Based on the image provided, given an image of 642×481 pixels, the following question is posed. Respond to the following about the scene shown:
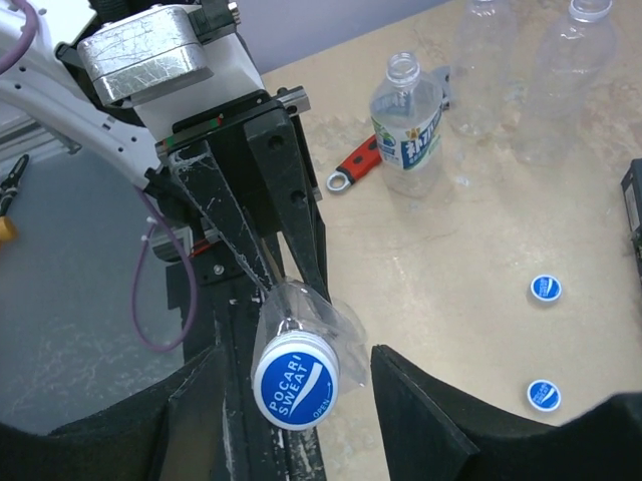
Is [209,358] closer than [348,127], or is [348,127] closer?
[209,358]

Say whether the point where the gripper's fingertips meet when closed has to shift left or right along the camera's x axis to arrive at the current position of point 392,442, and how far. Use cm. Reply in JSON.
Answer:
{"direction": "right", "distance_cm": 2.4}

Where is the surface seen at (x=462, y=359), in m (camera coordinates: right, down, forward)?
(0.150, 0.126, 0.464)

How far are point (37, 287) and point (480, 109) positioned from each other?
2.259 feet

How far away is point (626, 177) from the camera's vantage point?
1.600 feet

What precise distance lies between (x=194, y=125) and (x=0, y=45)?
0.804 ft

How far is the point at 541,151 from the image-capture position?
51.7 centimetres

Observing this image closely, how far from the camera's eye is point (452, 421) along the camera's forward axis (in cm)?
7.3

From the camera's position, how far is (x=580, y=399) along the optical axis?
1.383ft

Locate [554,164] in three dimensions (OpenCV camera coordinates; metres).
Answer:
(0.282, -0.092, 0.535)

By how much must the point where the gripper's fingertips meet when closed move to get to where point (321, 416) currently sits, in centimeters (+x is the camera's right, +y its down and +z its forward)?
(0.8, 2.3, 0.3)

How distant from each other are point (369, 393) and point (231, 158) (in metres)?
0.34

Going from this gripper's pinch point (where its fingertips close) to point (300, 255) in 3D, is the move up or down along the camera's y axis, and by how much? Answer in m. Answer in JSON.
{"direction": "up", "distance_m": 0.030}

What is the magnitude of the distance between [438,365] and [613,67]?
0.45 metres

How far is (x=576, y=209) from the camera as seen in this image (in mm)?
504

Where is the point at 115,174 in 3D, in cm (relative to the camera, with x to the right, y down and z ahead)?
(-34.6, -11.1, 72.0)

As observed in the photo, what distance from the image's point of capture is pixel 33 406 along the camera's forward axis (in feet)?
1.86

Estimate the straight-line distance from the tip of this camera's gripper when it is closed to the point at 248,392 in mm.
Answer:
392

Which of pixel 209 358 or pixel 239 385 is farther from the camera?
pixel 239 385

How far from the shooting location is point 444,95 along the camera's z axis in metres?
0.60

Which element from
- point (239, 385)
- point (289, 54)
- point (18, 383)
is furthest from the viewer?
point (289, 54)

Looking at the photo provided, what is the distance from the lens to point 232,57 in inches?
7.67

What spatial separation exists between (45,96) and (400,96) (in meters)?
0.35

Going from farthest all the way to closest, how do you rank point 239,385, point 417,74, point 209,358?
point 239,385 → point 417,74 → point 209,358

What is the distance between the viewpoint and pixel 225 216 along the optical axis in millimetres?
221

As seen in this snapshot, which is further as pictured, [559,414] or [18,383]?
[18,383]

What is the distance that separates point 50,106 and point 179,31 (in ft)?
1.20
